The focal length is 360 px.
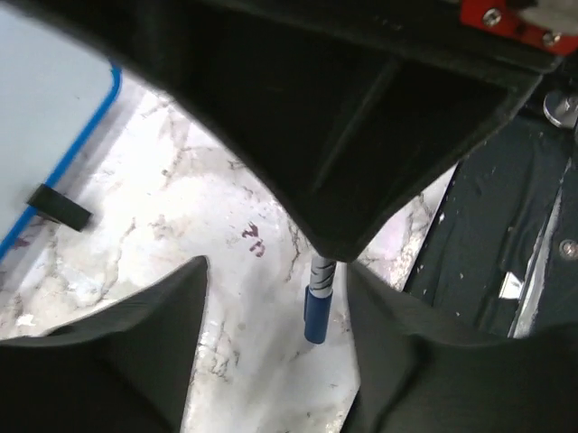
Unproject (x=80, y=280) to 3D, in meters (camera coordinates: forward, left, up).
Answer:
(0.199, 0.120, -0.034)

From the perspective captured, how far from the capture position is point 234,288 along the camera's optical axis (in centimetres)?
20.0

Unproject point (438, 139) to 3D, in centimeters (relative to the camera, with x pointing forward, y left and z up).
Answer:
(7.5, -3.1, 1.7)

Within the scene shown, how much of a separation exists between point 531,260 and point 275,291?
151 millimetres

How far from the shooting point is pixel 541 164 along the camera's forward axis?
0.227 meters

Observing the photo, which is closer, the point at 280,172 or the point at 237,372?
the point at 280,172

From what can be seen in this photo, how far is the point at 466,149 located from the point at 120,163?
0.211m

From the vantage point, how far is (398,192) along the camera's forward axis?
9.3 centimetres

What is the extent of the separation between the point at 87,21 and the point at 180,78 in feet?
0.050

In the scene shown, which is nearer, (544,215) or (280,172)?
(280,172)

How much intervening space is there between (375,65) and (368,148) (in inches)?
0.93

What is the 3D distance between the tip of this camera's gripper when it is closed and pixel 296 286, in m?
0.055

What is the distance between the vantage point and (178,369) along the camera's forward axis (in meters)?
0.106

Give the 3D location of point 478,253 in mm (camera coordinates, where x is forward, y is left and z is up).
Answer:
(209, -110, -19)

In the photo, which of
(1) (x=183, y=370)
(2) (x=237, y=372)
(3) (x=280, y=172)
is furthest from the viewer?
(2) (x=237, y=372)

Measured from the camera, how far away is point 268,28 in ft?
0.201

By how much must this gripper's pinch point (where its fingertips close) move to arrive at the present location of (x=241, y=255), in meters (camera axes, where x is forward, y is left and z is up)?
(0.057, 0.023, -0.001)

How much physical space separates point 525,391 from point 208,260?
182 mm

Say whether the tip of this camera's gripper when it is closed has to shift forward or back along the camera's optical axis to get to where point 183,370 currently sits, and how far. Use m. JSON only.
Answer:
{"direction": "back", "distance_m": 0.038}

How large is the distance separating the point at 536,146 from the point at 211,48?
245 millimetres

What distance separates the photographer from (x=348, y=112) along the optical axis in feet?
0.241

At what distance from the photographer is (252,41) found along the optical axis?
0.063 m

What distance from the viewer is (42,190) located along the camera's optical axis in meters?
0.184

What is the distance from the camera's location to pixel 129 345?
74 millimetres

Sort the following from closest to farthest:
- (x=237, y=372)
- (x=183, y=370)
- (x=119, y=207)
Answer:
(x=183, y=370)
(x=237, y=372)
(x=119, y=207)

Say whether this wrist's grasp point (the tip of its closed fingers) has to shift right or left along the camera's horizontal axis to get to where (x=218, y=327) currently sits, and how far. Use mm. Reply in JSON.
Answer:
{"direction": "left", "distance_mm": 34}

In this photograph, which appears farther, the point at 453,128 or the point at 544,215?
the point at 544,215
